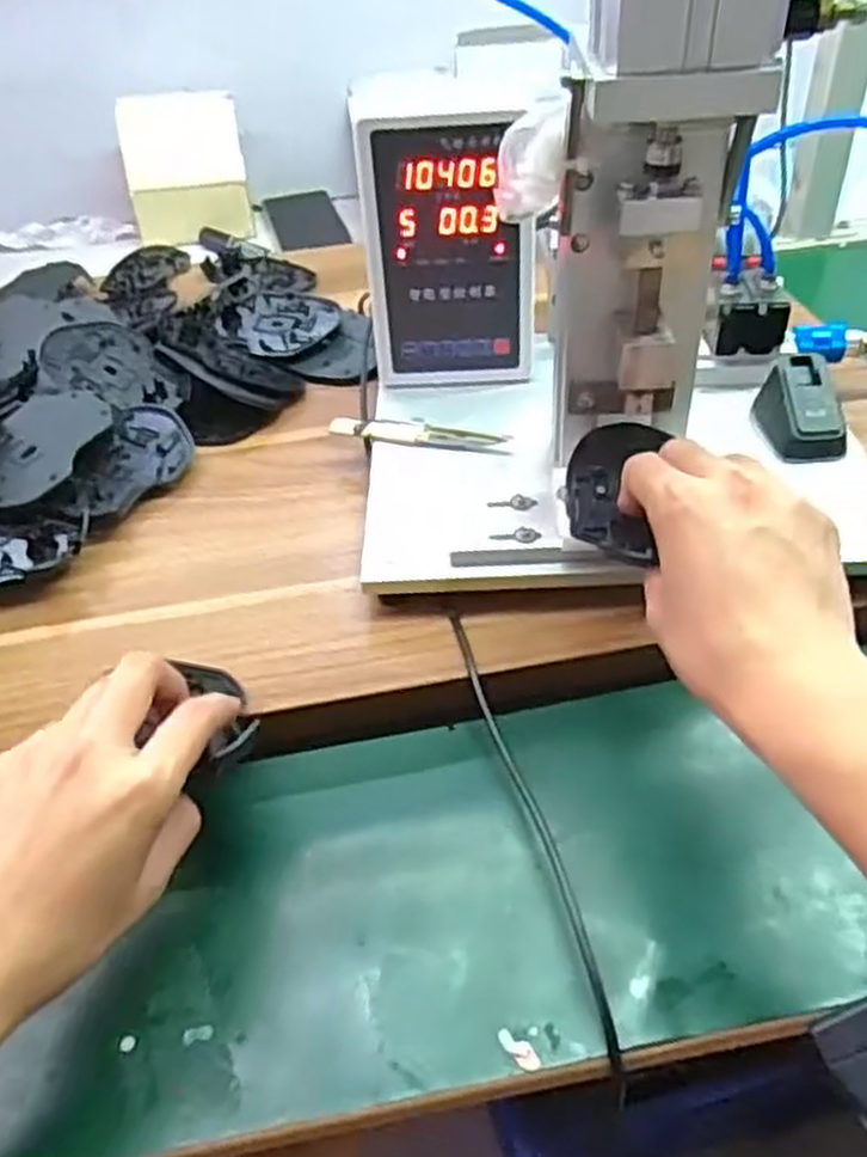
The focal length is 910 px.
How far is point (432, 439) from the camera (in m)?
0.590
